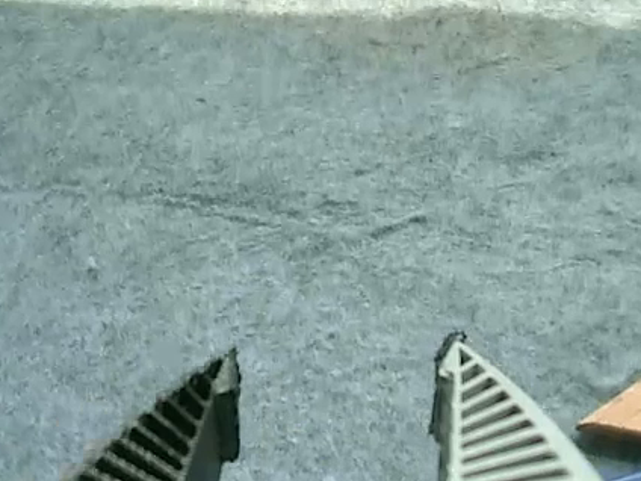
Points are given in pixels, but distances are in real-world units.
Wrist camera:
<question>Please estimate how far point [266, 445] lies from point [118, 49]. Answer in a sentence.</question>
<answer>I get 20.5 cm.</answer>
<question>Which object lies further away from the lens, point [575, 427] or point [590, 106]? Tell me briefly.</question>
<answer>Probably point [590, 106].</answer>
<question>what depth is point [266, 445] at
Answer in a sentence.</question>
<answer>Point [266, 445] sits about 21.5 cm away.</answer>
<question>How far does the camera sit from point [410, 223]? Tell me briefly.</question>
<answer>Estimated at 24.6 cm.</answer>
<question>What's the depth to point [118, 49]? Tell me briefly.</question>
<answer>Depth: 32.2 cm.</answer>
<question>I'd like the distance from the camera to point [431, 321]. Tell me briefly.</question>
<answer>Roughly 22.7 cm from the viewpoint.</answer>
<question>Point [224, 161] — depth? Tell me briefly.</question>
<answer>27.4 cm from the camera.</answer>
